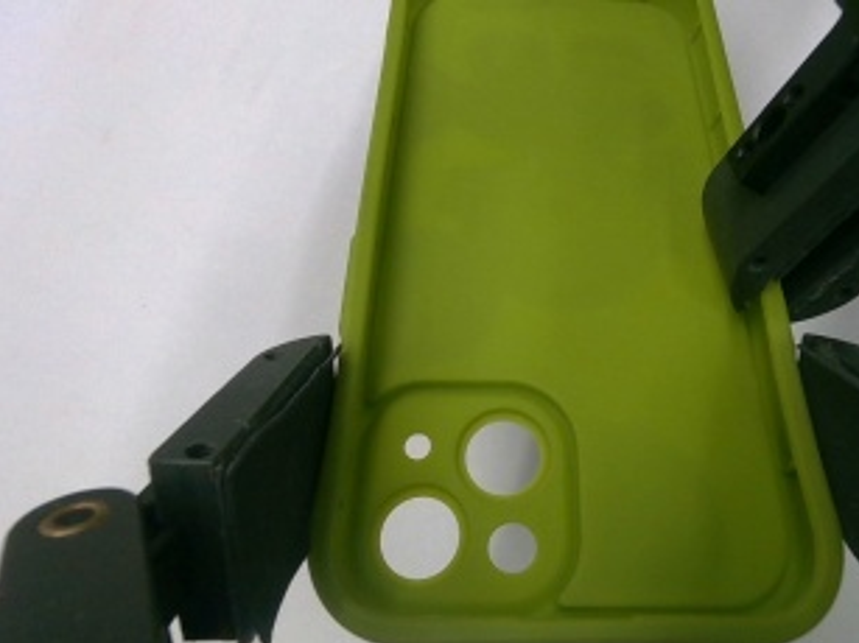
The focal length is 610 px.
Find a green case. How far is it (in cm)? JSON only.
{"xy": [541, 320], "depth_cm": 11.0}
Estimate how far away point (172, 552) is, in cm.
6.2
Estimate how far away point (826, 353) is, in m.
0.085
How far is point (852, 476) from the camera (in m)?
0.078
